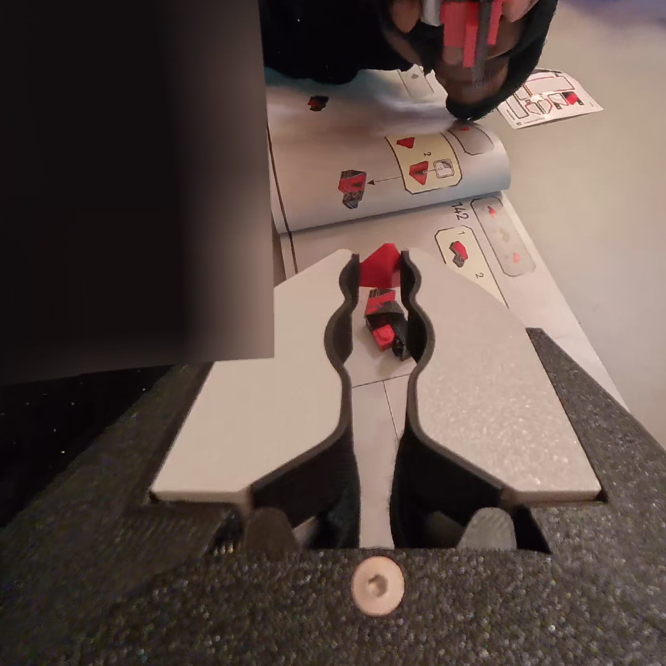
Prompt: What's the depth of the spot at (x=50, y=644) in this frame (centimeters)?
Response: 5.7 cm

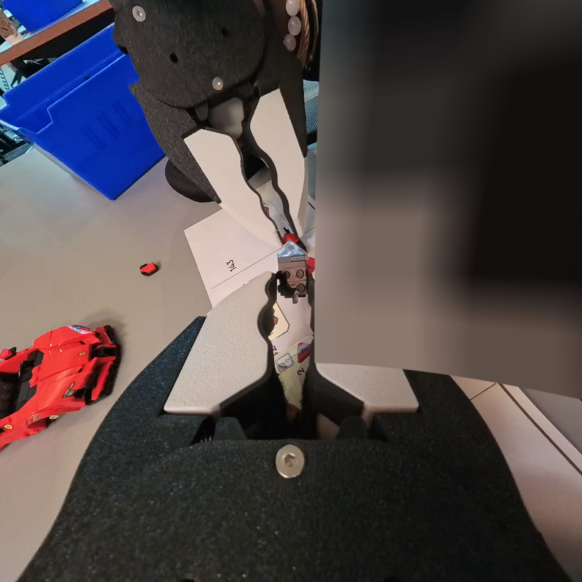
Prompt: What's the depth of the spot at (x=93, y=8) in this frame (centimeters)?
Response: 106.9 cm

